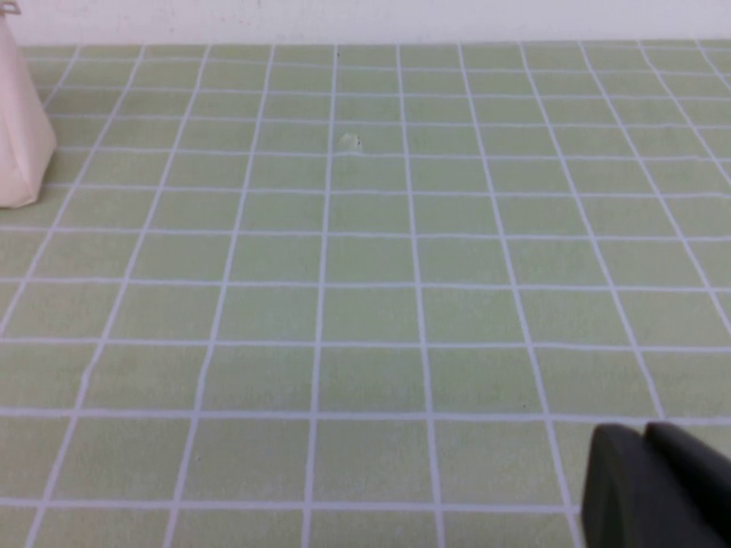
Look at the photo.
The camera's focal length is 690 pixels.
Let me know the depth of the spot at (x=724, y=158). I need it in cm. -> 47.1
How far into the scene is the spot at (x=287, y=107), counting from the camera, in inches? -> 19.8
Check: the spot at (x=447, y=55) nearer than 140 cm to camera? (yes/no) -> Yes.
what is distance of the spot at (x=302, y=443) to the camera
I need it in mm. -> 297
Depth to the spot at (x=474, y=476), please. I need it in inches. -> 11.3
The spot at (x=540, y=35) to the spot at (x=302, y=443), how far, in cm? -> 45.2
